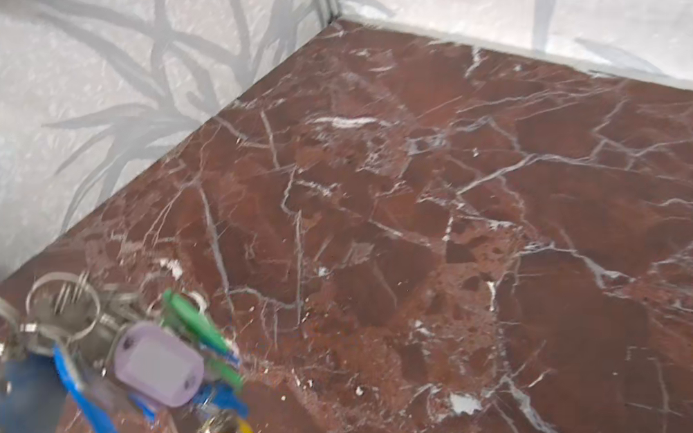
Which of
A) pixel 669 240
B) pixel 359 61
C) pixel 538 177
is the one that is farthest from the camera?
pixel 359 61

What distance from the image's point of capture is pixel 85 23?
622 mm

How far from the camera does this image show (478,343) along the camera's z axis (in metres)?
0.385

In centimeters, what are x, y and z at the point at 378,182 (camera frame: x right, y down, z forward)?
(3.1, -3.4, 53.2)

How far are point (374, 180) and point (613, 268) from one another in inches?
9.24

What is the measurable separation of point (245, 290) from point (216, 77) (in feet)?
1.478

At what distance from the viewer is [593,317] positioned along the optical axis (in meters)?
0.379

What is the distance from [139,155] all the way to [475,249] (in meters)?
0.569

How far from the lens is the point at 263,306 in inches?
18.02

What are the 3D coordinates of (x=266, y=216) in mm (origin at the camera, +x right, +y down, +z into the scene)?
(-97, 0, 542)

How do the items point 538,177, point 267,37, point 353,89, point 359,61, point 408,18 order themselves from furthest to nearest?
point 267,37
point 408,18
point 359,61
point 353,89
point 538,177

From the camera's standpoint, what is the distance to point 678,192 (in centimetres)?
43.3

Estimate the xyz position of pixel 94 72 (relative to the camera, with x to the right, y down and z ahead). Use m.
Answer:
(-0.379, -0.202, 0.654)

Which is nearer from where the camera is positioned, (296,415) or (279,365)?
(296,415)

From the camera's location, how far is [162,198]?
620 millimetres

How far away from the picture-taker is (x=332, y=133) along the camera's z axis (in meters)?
0.613

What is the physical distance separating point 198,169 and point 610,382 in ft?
1.695

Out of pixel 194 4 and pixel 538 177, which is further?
pixel 194 4

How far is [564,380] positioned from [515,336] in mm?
43

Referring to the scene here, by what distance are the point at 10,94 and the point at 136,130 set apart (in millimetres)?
186

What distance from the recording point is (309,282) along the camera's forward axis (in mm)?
463

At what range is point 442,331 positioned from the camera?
39.8 cm

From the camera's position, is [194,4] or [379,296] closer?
[379,296]
